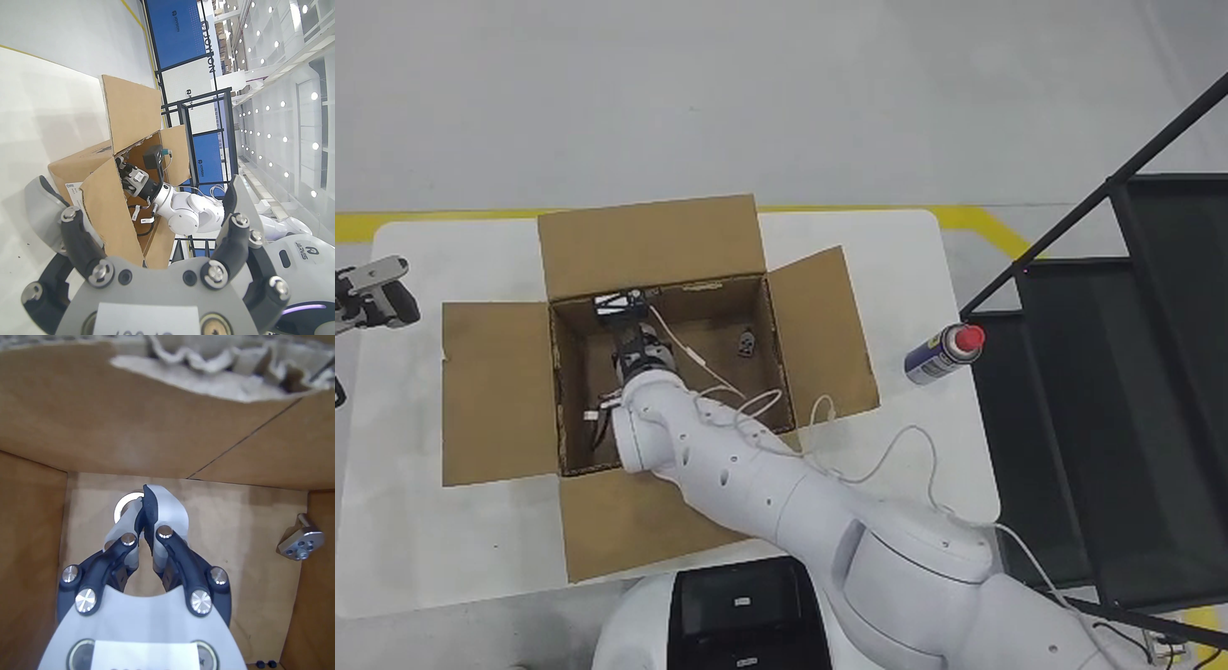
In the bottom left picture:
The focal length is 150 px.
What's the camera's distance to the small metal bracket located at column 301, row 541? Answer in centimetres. 16.3 cm.
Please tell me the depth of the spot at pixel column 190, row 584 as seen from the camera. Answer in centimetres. 6.7 cm.
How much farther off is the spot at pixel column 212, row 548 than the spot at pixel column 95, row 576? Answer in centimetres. 11.3 cm.
